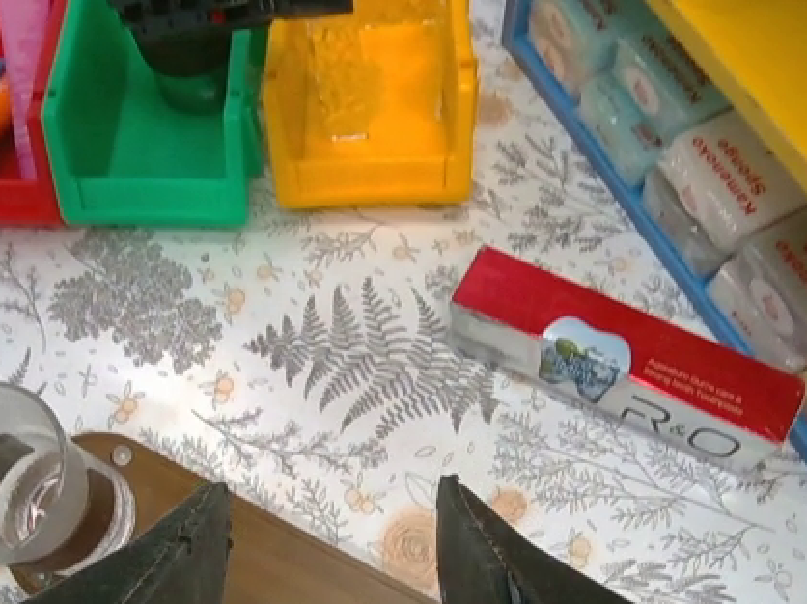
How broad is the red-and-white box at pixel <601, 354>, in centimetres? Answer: 5.8 cm
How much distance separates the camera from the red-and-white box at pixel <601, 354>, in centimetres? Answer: 40.2 cm
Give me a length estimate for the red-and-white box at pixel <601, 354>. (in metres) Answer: 0.184 m
